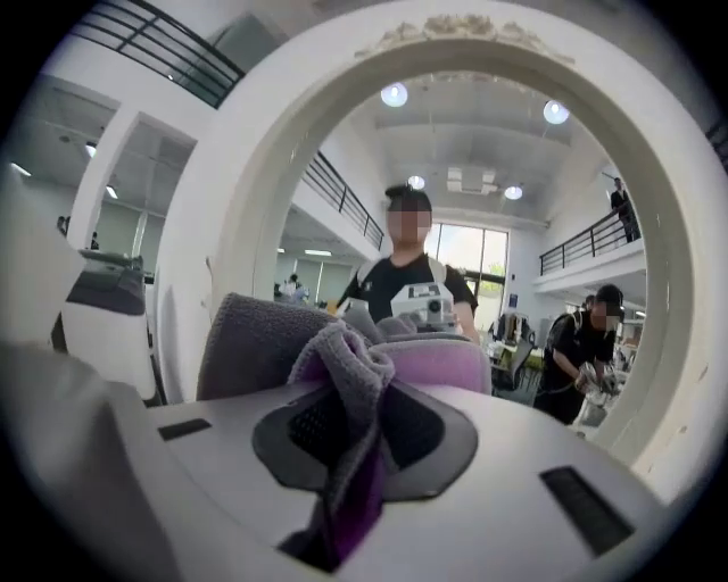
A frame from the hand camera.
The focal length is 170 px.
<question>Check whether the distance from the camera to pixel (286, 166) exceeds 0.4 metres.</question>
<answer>no</answer>
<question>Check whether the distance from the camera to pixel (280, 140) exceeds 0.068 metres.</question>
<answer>yes</answer>
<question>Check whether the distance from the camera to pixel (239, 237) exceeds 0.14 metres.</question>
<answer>yes</answer>
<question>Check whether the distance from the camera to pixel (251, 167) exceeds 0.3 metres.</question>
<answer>no</answer>
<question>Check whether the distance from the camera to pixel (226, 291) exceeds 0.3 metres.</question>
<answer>no</answer>
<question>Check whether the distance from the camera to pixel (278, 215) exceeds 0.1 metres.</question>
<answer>yes</answer>
